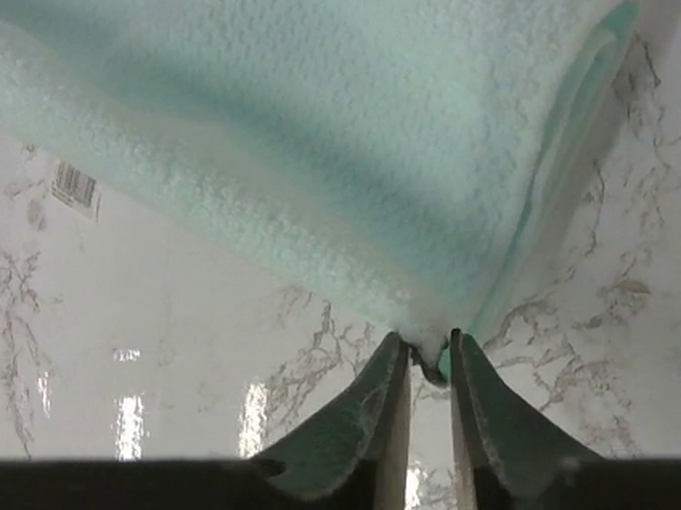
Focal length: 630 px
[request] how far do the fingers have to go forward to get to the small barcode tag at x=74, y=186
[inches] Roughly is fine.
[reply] 4 in or so.
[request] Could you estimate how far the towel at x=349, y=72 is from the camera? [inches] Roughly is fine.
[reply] Maybe 7 in.
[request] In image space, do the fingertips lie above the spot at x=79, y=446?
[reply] Yes.
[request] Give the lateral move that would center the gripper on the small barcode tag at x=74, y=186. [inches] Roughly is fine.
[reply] About 6 in left, I think.
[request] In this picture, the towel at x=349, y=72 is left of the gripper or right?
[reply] Should be left.
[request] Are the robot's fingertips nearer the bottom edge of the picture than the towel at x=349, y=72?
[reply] Yes.
